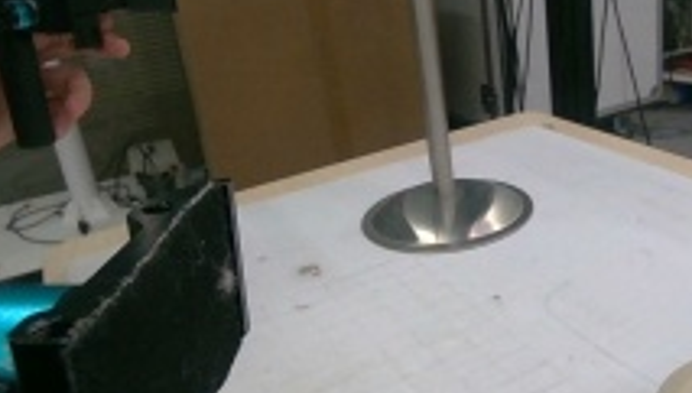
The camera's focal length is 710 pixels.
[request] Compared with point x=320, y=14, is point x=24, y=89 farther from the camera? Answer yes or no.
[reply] no
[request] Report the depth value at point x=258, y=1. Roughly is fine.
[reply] 6 ft
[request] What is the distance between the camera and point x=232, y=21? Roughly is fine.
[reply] 6 ft
